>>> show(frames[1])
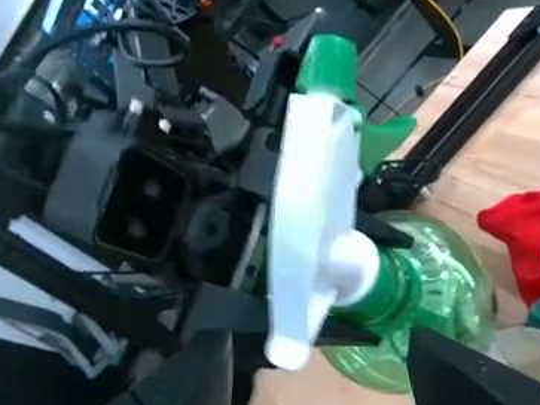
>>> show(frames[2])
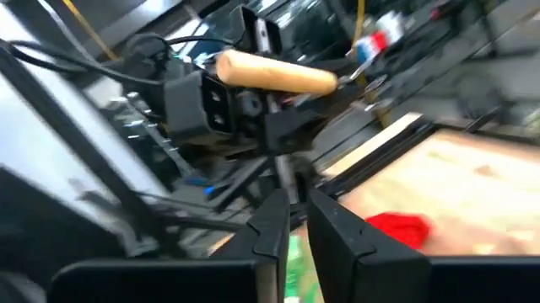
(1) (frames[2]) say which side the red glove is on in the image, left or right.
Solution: Right
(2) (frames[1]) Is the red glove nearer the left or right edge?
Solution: Right
